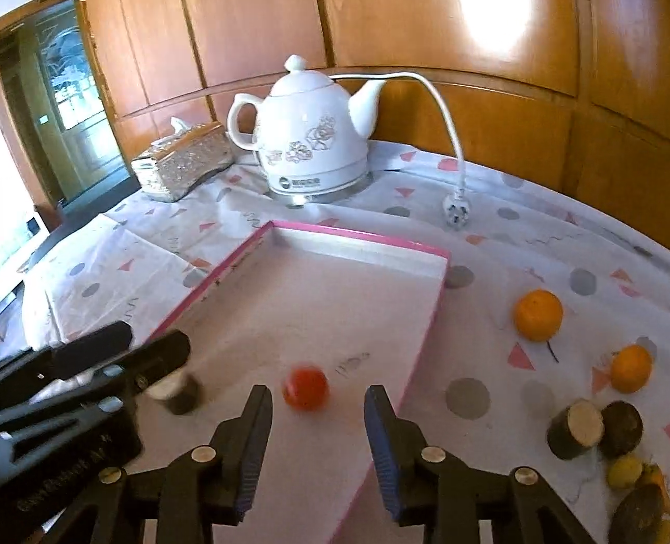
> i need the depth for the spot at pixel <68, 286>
around 0.359 m
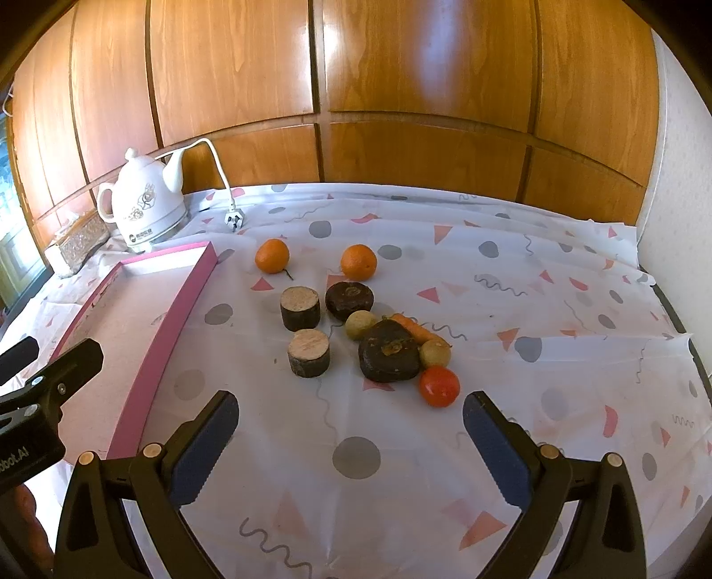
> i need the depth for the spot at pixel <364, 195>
around 0.458 m
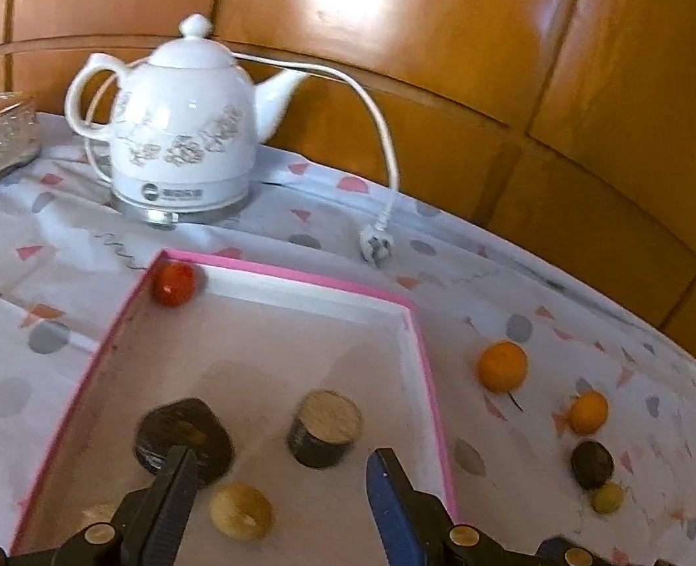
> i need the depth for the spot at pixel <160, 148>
around 0.306 m
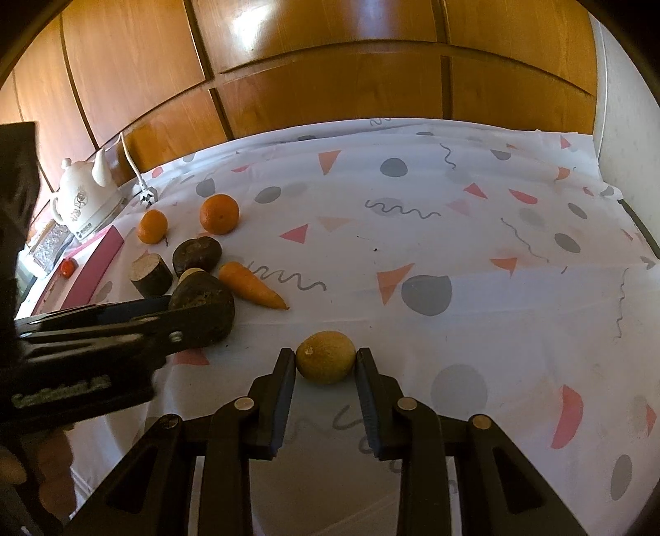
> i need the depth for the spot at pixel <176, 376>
around 0.130 m
